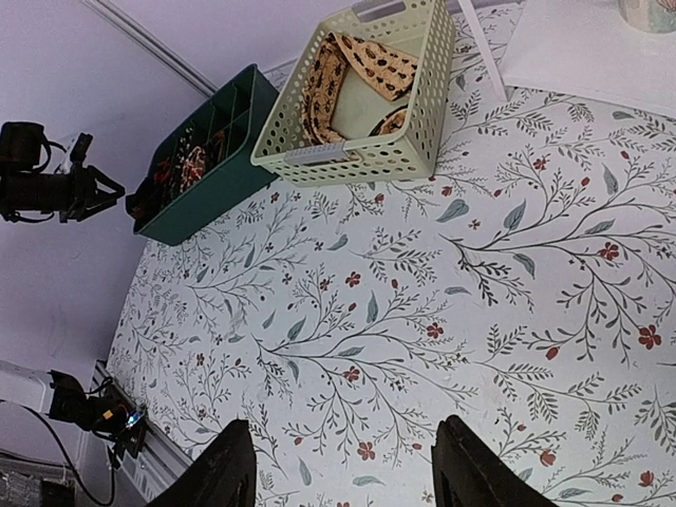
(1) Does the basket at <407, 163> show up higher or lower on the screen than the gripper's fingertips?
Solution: higher
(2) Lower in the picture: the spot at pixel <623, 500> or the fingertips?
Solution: the spot at pixel <623, 500>
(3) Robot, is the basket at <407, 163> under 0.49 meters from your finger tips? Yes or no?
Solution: yes
